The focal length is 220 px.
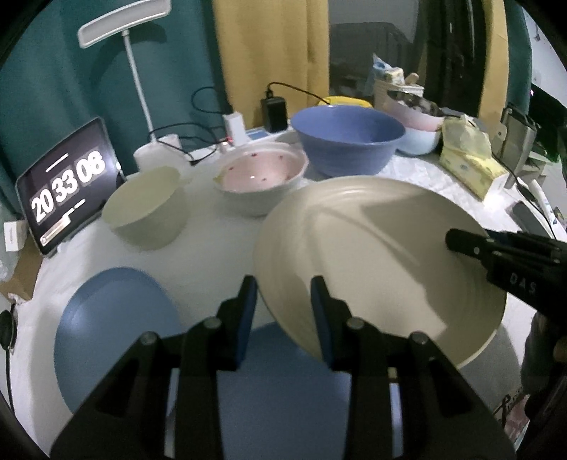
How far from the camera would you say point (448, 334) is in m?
0.10

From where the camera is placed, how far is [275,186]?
0.22 m

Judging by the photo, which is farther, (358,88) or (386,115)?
(358,88)

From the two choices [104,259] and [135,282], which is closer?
[135,282]

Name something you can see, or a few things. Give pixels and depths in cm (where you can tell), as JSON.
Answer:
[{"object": "tablet clock", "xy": [67, 184]}, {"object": "pale green bowl", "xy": [147, 212]}, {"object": "big blue bowl", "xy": [349, 140]}, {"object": "pink-lined white bowl", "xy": [260, 180], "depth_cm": 31.1}, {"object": "blue plate", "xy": [283, 382], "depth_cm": 13.5}, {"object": "white desk lamp", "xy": [122, 30]}]

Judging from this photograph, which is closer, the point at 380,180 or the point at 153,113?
the point at 380,180

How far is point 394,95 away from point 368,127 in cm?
10.8

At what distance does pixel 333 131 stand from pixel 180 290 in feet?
1.08

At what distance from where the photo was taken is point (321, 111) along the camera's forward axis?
0.32 m

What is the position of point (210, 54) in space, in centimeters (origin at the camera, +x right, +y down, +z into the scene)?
(-14.4, -35.0, 31.4)

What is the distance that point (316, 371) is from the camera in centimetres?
14.0

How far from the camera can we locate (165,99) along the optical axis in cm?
31.7

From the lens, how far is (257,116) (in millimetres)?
411

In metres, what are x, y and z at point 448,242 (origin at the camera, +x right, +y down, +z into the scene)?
(0.142, 0.012, 0.146)

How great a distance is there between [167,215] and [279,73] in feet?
1.13

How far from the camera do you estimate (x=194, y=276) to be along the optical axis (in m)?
0.22

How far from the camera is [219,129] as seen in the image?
1.400 feet
